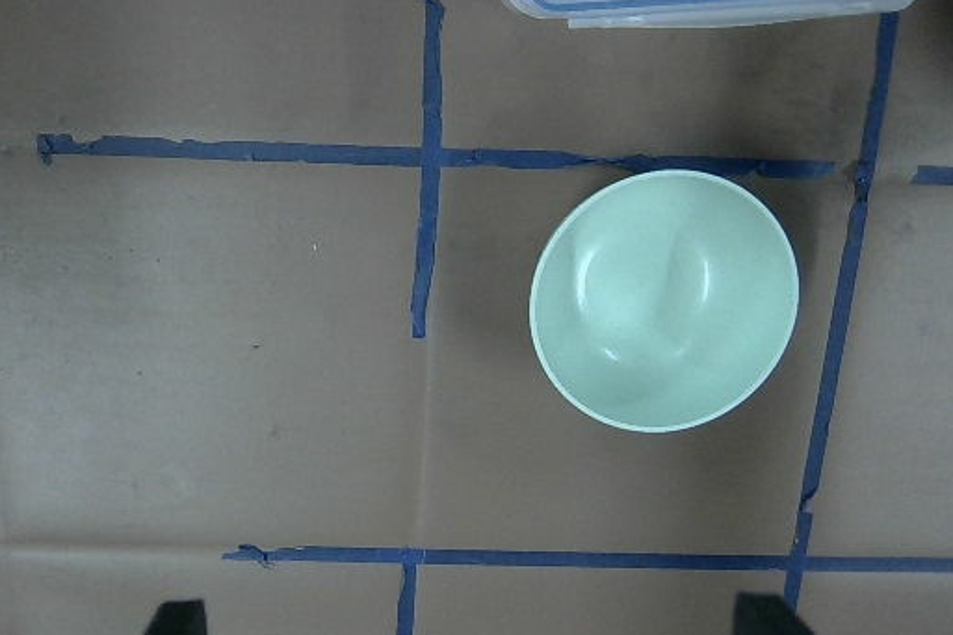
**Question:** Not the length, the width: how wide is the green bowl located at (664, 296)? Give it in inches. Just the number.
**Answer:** 5.3

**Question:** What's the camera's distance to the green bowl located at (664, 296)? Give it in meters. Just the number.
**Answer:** 0.479

